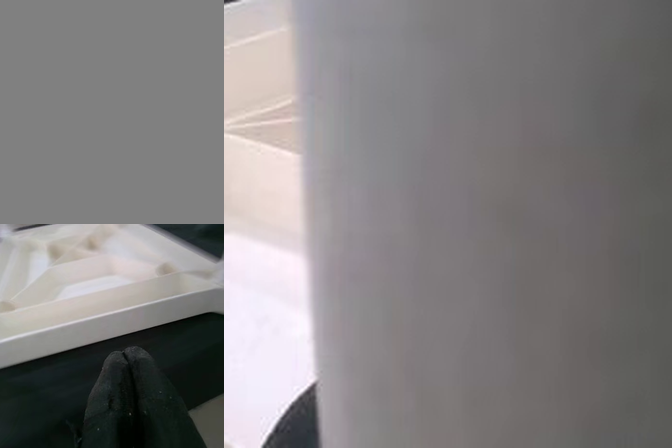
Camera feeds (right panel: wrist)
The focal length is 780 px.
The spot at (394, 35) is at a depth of 5.5cm.
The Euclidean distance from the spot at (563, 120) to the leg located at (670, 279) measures 1.3cm.
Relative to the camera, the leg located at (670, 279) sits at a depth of 5.2cm.
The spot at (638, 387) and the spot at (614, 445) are 0.5cm apart.
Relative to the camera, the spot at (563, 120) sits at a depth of 5.2cm.
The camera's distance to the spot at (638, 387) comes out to 5.4cm.
